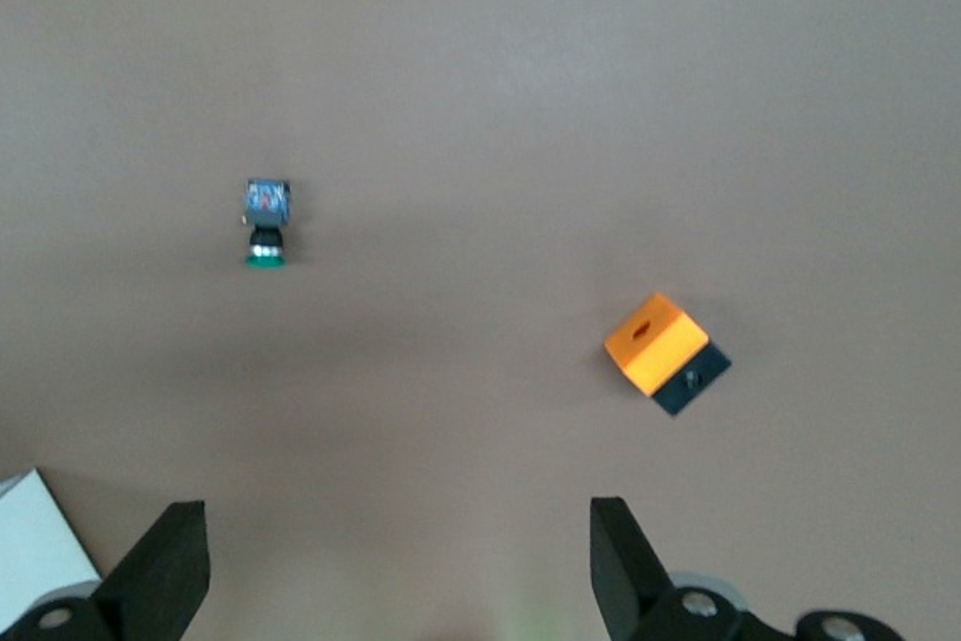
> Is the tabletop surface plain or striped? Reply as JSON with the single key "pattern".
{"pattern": "plain"}
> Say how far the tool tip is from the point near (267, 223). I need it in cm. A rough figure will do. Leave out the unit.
45
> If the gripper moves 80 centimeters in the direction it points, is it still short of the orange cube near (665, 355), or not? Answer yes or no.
No
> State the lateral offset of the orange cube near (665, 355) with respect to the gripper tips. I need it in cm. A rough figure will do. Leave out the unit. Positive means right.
20
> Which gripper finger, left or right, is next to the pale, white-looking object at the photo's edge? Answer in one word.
Left
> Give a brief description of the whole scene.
Two small objects lie apart on a plain grey-brown surface: a blue and black one with a green end at the upper left, and an orange and black block on the right. Two black gripper fingers reach in from the bottom, and part of a pale, angular object shows at the lower left.
